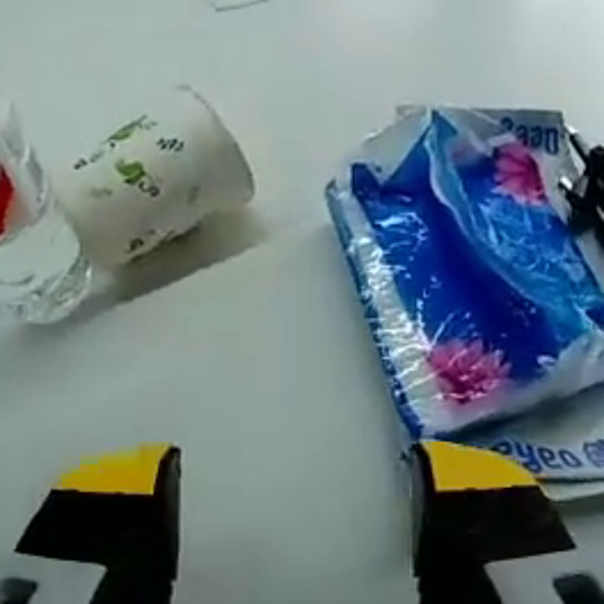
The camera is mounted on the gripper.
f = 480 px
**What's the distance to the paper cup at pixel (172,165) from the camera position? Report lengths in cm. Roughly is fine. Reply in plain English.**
The paper cup at pixel (172,165) is at a depth of 20 centimeters.

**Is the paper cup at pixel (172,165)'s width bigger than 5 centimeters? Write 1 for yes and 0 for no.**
1

